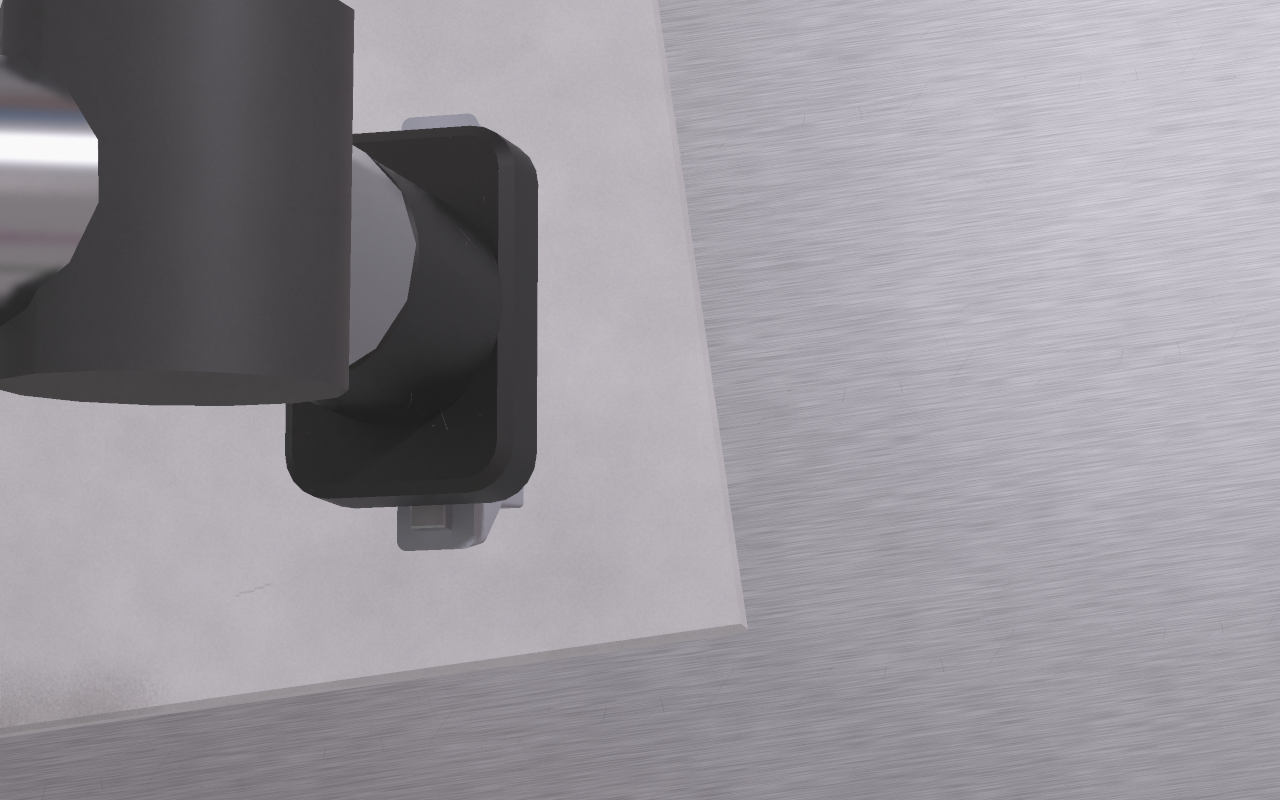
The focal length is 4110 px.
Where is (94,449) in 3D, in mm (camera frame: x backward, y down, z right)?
(-1287, 16, -171)

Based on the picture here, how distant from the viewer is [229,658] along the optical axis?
1280mm

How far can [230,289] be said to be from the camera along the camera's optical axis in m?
0.837

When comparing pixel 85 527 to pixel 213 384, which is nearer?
pixel 213 384

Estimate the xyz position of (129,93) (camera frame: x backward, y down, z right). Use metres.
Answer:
(-0.837, -0.062, -0.104)

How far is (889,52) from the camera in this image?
2218mm

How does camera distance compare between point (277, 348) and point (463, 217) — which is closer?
point (277, 348)

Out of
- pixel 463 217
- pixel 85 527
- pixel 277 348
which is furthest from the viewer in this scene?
pixel 85 527

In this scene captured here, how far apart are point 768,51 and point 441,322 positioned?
4.207 ft

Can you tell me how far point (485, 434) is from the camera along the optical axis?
3.237 ft

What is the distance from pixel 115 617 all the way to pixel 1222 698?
1.022 m

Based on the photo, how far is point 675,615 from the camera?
4.204 ft

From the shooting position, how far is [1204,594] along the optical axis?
2.189 meters

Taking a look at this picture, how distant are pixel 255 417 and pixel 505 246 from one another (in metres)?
0.309

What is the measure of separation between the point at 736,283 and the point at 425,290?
4.173 ft

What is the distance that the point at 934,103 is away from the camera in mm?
2215

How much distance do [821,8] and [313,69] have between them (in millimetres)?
1383

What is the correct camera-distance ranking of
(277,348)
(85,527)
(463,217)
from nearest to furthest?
(277,348), (463,217), (85,527)

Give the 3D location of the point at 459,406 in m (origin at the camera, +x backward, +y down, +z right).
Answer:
(-0.990, 0.002, -0.043)

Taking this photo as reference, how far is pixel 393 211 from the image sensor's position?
3.024ft

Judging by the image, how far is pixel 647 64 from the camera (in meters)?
1.298

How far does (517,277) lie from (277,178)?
16.0cm
